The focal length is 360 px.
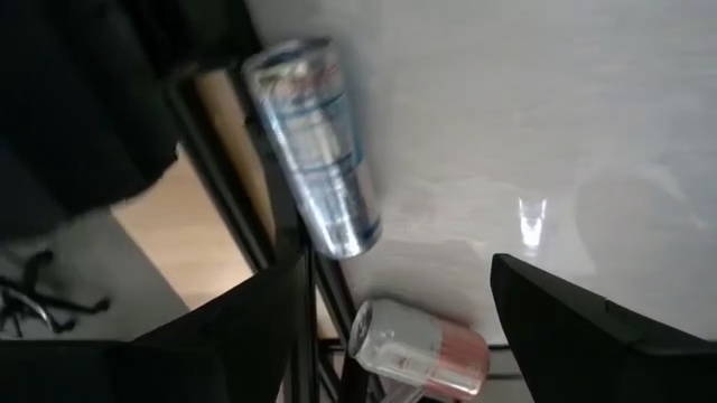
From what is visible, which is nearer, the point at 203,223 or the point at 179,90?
the point at 179,90

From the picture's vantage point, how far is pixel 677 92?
8.33 inches

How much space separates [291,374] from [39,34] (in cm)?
21.1

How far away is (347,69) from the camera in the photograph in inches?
8.68

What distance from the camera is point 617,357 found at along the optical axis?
59 millimetres

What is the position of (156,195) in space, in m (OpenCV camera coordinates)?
(-0.145, -0.007, 0.254)

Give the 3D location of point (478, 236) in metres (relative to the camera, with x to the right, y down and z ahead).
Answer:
(0.096, 0.026, 0.298)

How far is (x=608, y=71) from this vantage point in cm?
20.7

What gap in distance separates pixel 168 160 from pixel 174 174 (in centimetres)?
12.7

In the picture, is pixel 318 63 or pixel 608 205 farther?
pixel 608 205

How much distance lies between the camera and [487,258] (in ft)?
1.024

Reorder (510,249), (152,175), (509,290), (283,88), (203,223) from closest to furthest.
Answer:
1. (509,290)
2. (152,175)
3. (283,88)
4. (203,223)
5. (510,249)

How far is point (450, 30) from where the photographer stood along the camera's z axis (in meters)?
0.202

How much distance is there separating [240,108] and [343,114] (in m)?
0.065

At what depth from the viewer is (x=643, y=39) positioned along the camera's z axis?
0.196 meters

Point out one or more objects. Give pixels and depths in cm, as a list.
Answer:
- silver can (314, 147): 19.5 cm
- red can (421, 349): 30.9 cm

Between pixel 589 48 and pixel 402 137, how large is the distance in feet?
0.386

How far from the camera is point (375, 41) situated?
0.687 ft
